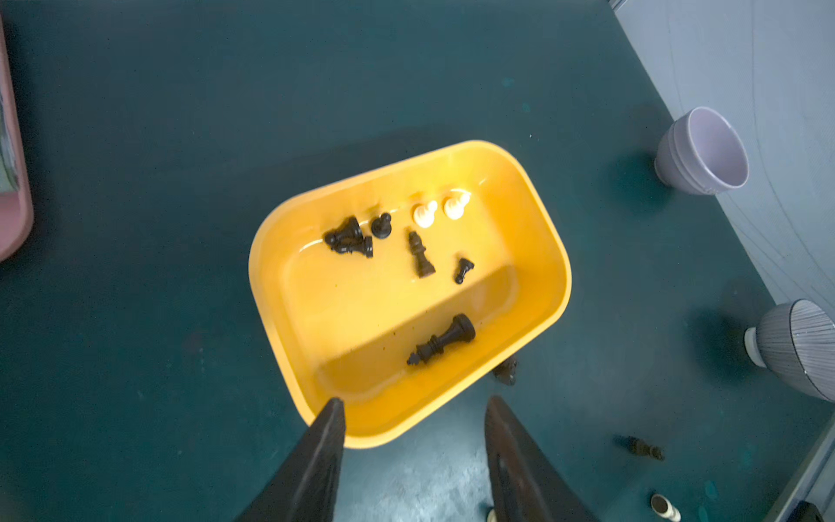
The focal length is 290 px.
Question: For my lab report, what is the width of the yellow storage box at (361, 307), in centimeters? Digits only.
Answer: 16

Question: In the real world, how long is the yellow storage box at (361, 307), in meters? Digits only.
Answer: 0.24

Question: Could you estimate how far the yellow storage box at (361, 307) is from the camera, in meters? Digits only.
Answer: 0.26

